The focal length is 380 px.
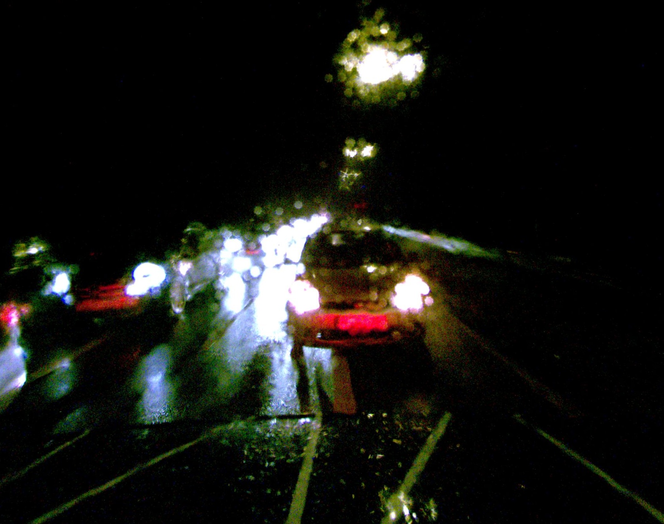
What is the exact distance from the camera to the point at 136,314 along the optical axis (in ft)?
18.5

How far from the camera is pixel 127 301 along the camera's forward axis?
5.72m

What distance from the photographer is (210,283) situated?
8.11 m

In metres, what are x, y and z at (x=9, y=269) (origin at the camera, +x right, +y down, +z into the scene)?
(-5.57, 0.14, 6.50)

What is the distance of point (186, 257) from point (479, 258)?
6.54m

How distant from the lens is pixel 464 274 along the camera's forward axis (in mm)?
9596

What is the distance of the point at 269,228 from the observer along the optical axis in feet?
51.3

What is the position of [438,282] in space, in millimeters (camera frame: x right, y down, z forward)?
(2511, 466, 9250)

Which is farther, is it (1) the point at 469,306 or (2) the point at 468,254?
(2) the point at 468,254

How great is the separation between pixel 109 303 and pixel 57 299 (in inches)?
38.8

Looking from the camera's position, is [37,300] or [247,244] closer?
[37,300]

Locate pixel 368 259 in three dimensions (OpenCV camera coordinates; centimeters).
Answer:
(59, -4, 616)

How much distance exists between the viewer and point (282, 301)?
802 cm

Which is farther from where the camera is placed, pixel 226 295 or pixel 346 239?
pixel 226 295

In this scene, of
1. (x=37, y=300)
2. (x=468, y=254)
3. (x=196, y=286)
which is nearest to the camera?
(x=37, y=300)

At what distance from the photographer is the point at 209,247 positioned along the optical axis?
344 inches

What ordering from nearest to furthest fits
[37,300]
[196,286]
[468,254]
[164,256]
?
[37,300] < [196,286] < [164,256] < [468,254]

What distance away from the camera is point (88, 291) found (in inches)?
217

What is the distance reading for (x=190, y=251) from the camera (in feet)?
26.3

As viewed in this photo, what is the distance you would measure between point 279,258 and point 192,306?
6637mm

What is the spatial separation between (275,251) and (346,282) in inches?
382

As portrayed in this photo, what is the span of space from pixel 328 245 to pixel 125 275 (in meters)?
3.10

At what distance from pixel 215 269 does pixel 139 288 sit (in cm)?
293
